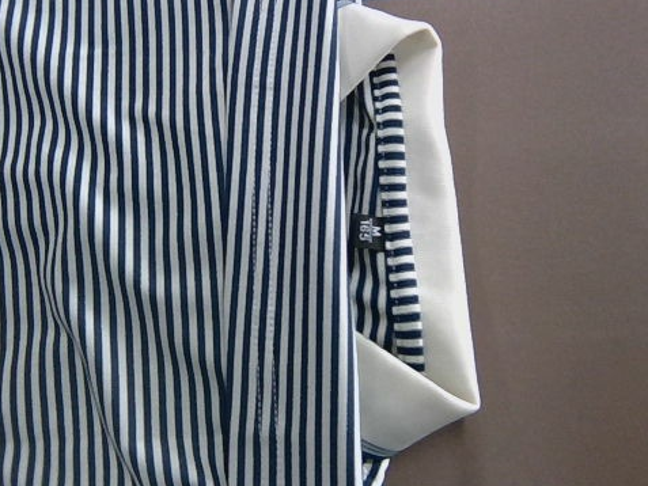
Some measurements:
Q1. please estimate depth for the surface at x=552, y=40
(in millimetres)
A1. 280

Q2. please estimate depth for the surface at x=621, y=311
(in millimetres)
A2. 263

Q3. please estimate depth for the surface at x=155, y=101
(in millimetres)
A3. 269

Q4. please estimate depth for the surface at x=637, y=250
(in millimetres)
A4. 267

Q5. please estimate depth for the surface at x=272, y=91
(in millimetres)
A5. 257

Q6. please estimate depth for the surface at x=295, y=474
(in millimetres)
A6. 238

